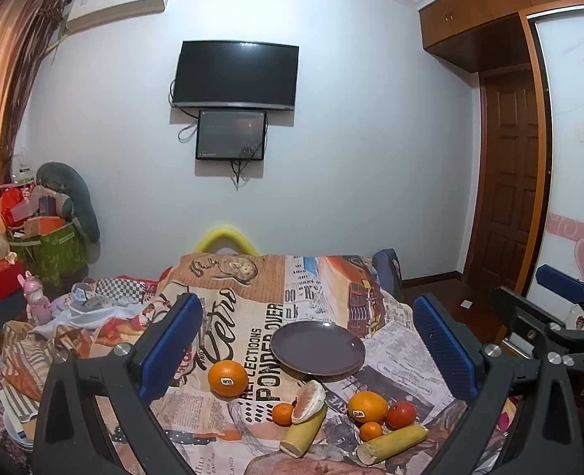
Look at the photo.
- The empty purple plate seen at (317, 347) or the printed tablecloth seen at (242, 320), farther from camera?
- The printed tablecloth
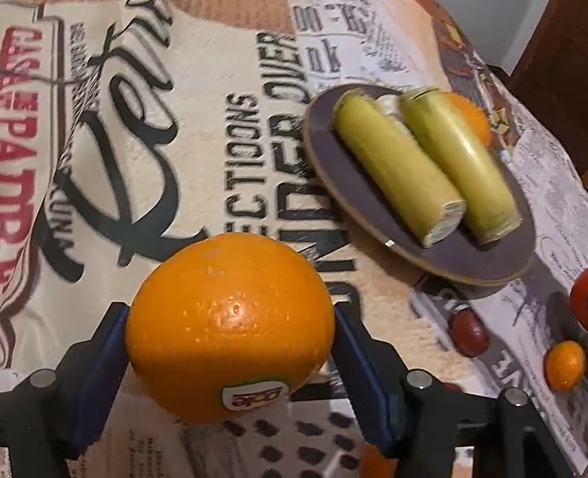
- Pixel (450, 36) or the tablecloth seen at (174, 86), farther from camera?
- Pixel (450, 36)
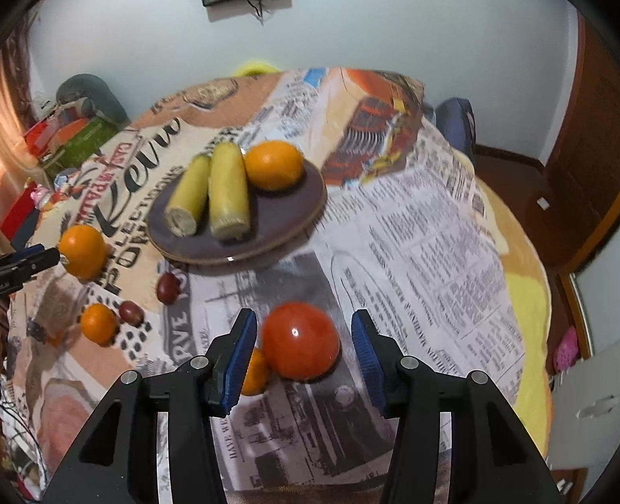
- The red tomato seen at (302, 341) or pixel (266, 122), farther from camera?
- Pixel (266, 122)
